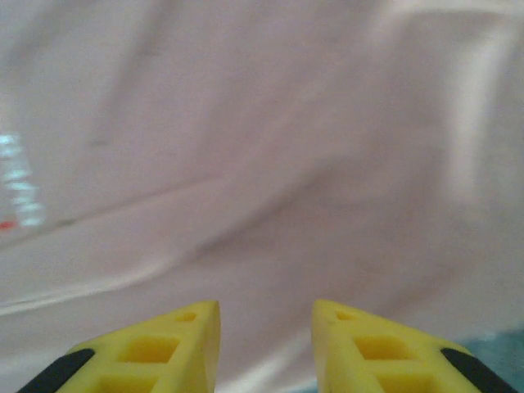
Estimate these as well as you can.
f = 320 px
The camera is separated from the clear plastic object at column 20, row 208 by 19 cm.
